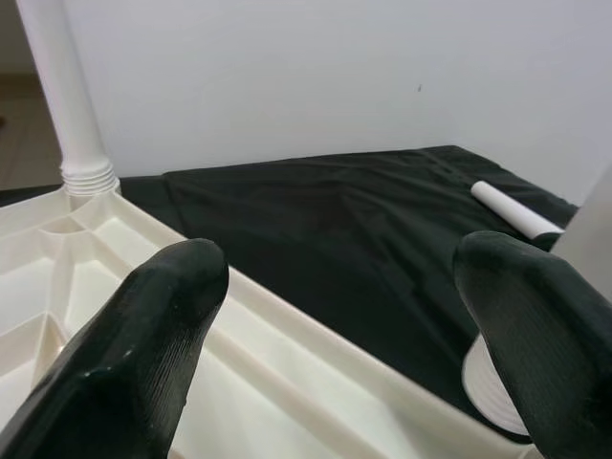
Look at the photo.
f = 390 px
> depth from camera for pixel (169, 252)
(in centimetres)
about 8.4cm
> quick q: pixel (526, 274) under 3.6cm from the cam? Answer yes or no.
no
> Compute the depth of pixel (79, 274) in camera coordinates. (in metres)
about 0.359m
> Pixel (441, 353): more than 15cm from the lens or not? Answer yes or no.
yes
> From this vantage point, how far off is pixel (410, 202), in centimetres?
about 60.1cm
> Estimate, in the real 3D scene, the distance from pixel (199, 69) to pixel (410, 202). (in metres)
about 0.363m
